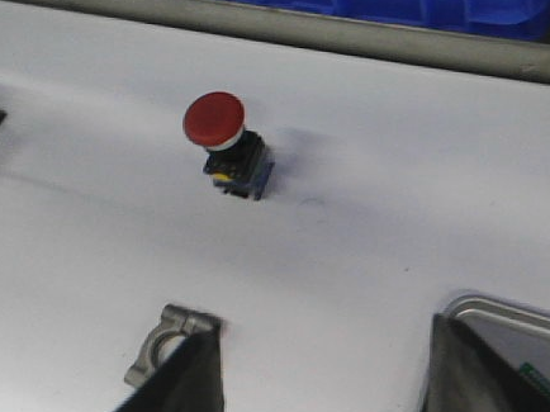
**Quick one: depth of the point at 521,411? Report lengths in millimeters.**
about 79 mm

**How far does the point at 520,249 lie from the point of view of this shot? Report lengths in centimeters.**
about 36 cm

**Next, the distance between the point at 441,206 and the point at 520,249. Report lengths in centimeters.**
about 5 cm

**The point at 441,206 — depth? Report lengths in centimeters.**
about 39 cm

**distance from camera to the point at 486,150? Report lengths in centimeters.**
about 40 cm

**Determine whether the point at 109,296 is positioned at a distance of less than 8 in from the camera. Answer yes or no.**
no

